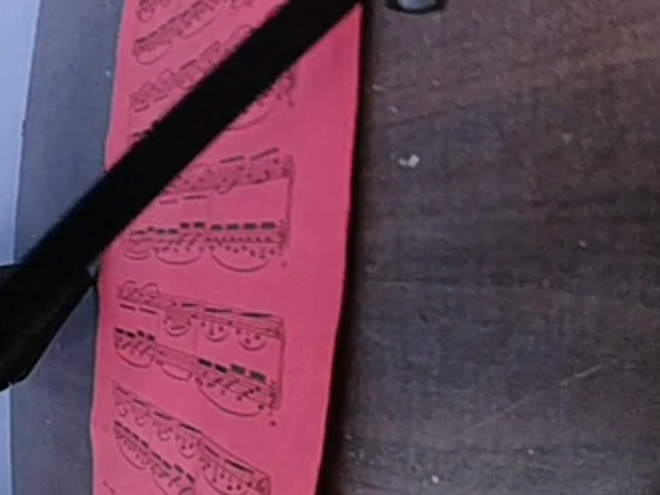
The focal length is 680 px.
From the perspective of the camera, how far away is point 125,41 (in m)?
0.332

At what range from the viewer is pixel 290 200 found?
0.193 meters

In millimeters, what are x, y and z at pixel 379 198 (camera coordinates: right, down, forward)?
(12, -12, 163)

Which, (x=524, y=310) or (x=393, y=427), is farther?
(x=393, y=427)

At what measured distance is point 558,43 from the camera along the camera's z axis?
122mm

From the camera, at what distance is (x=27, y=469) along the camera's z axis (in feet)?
1.616

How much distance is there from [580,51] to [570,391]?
0.062m

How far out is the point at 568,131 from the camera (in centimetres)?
12.0

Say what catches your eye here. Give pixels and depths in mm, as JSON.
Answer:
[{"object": "sheet", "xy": [224, 278], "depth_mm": 224}]

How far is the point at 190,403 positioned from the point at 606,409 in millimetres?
167

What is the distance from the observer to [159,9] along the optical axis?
0.980 feet

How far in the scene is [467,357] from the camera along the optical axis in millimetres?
137

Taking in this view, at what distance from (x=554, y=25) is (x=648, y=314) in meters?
0.058

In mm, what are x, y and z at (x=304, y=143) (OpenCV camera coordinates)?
(-7, -29, 189)

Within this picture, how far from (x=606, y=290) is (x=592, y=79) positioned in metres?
0.038

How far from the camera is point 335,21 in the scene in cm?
12.9

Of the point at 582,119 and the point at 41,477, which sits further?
the point at 41,477

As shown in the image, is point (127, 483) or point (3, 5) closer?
point (127, 483)
